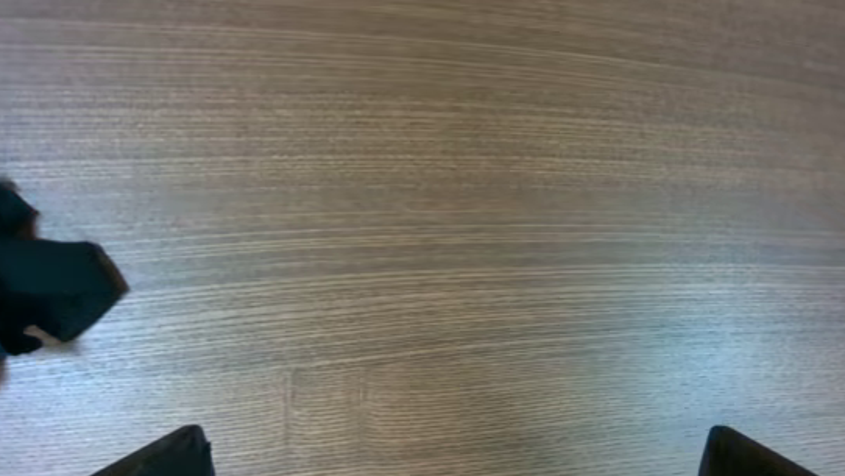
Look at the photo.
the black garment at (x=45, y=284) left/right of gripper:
Left.
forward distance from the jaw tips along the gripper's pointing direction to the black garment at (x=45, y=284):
125 mm.
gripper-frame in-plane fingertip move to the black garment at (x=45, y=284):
183 mm left and 30 mm down.
